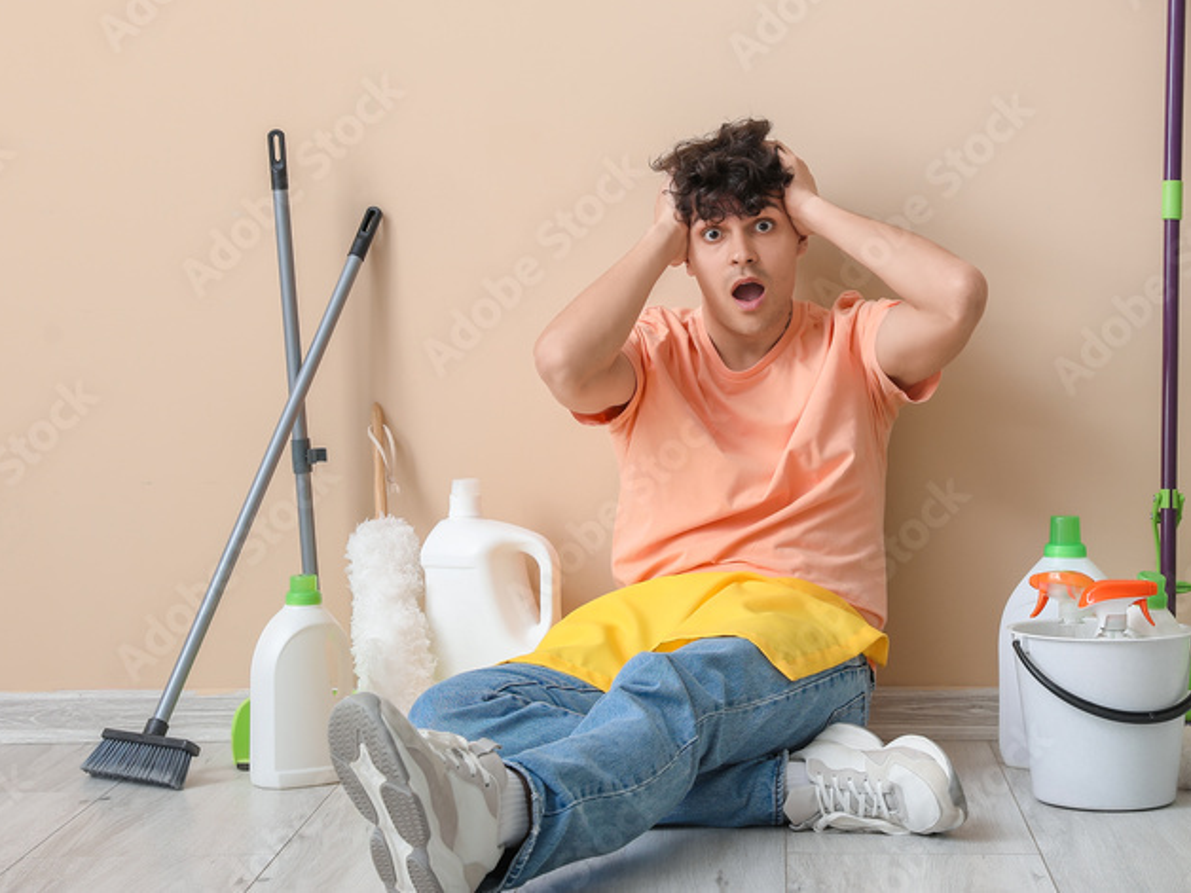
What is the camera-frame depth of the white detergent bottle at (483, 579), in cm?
189.6
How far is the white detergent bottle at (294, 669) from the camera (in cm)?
175.4
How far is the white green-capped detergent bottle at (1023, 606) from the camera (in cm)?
178.9
